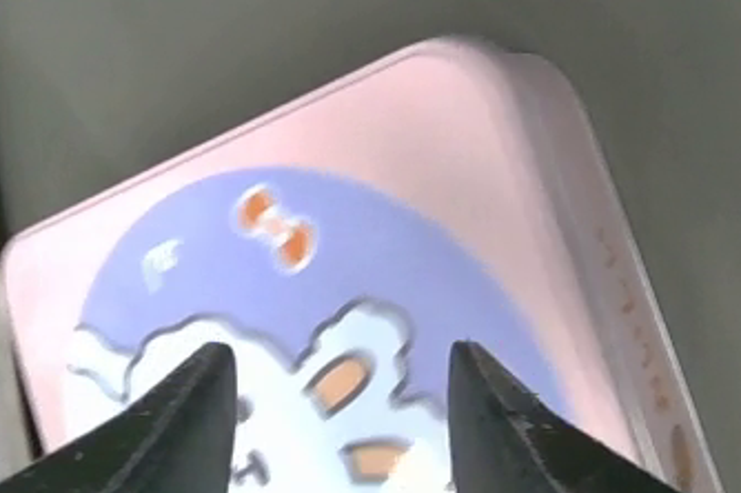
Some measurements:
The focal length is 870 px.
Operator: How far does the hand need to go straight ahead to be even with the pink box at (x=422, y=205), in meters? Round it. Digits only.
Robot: 0.06
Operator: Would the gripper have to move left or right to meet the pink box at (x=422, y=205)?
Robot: right
